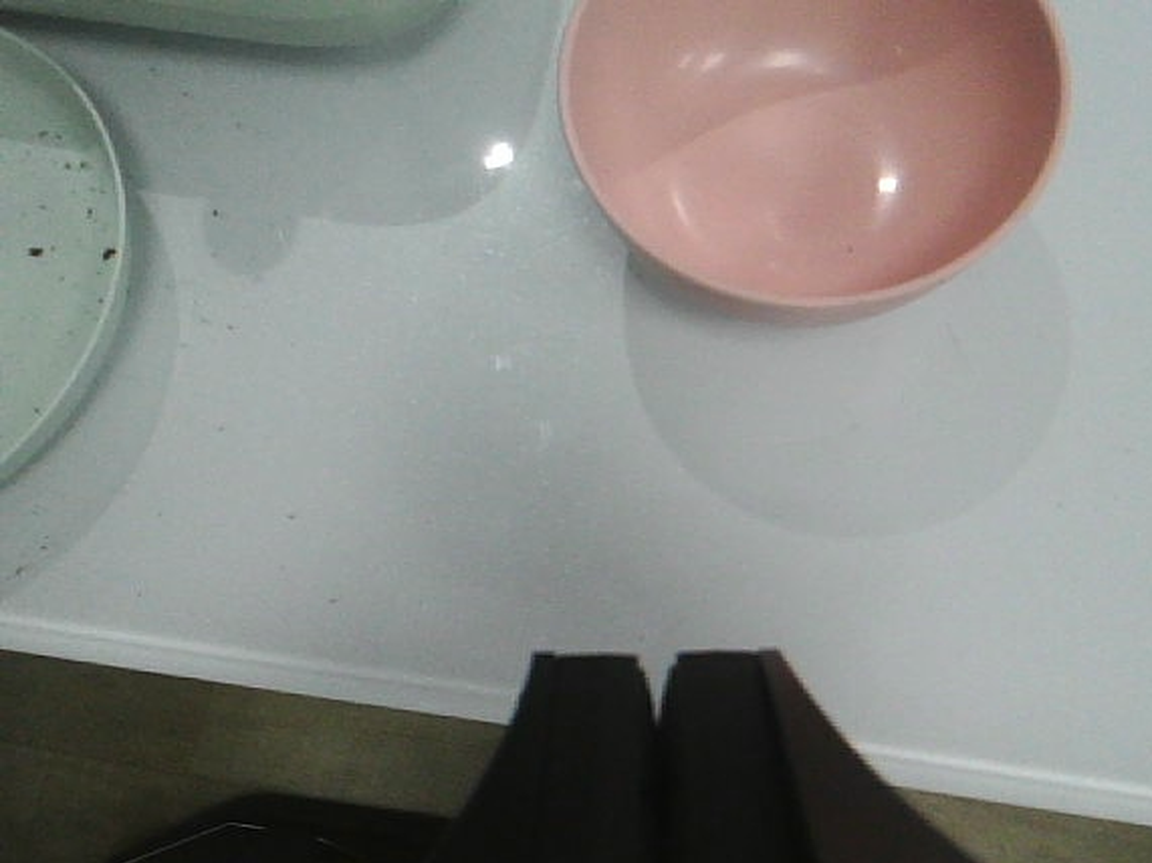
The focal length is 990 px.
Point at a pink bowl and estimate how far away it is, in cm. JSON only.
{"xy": [803, 152], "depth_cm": 31.2}
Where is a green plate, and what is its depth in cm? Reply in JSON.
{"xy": [65, 251], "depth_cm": 31.8}
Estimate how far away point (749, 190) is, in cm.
31.0
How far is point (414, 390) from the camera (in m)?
0.309
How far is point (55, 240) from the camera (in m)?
0.319
